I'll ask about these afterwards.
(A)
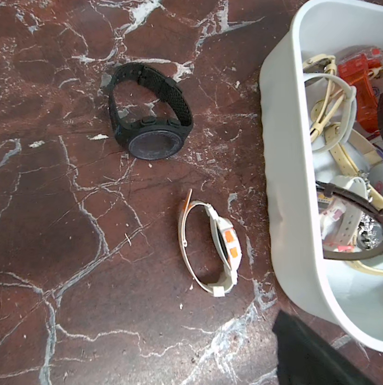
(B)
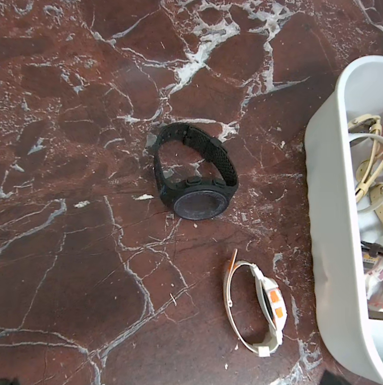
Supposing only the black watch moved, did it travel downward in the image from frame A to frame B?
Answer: Yes.
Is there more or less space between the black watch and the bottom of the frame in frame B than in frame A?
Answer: Less.
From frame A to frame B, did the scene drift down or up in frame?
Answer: Down.
